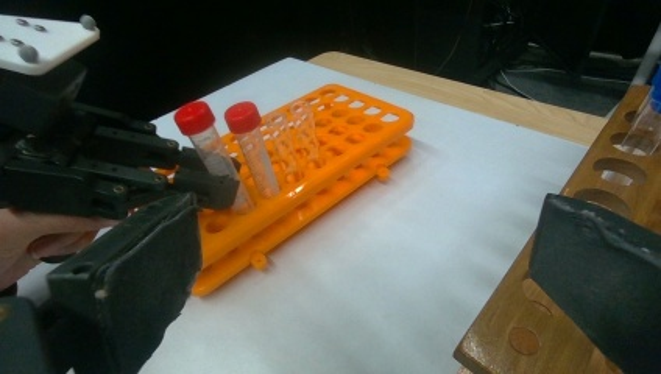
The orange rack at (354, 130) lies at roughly 30.6cm from the camera.
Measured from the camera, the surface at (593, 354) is 11.5cm away.
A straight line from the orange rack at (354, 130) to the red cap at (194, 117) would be 15.3cm long.
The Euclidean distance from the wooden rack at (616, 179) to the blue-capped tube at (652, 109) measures 4.3cm.
